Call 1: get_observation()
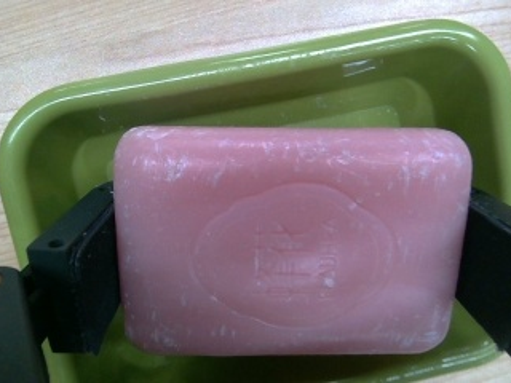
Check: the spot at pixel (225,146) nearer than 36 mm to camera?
no
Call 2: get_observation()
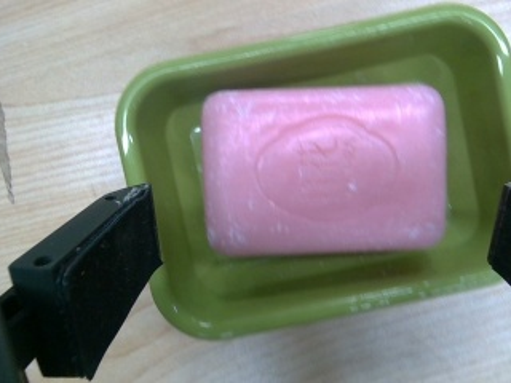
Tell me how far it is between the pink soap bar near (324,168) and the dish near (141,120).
62 mm
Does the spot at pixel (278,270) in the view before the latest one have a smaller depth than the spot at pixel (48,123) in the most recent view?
yes
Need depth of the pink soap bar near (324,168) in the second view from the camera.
101 mm
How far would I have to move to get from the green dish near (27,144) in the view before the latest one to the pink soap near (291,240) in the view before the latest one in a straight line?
65 mm
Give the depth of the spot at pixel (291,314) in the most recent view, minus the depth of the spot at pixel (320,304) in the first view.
37 mm
